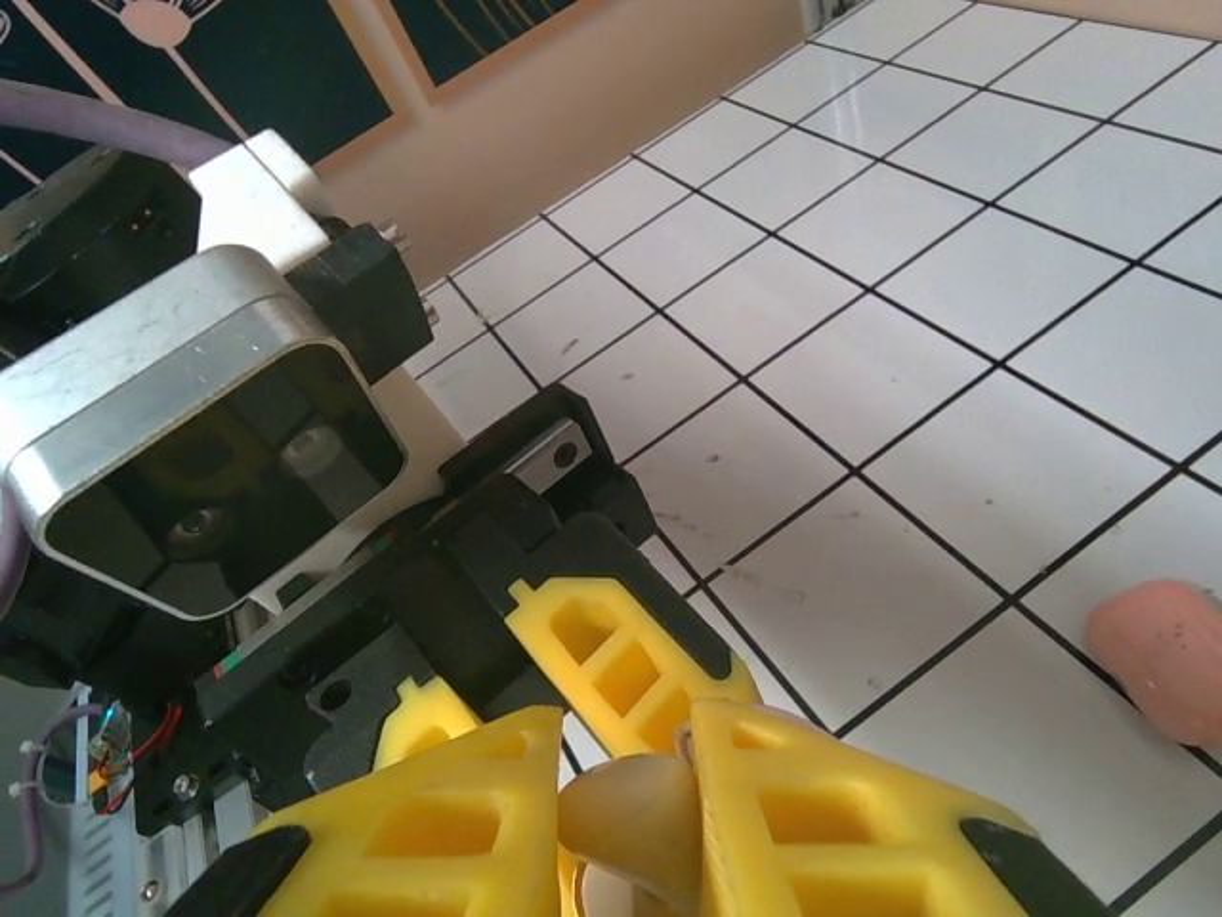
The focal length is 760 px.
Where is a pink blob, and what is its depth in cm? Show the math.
Pixel: (1156, 635)
Edge pixels: (1154, 581), (1154, 725)
Apparent size = 725 - 581 = 144 px
Real size ≈ 5.5 cm
Depth = focal length × real size / apparent size = 760 × 5.5 / 144 = 29.0 cm
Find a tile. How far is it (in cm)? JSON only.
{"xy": [1012, 476], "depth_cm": 36.2}
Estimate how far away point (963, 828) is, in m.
0.061
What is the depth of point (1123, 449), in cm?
35.0
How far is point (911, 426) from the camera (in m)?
0.399
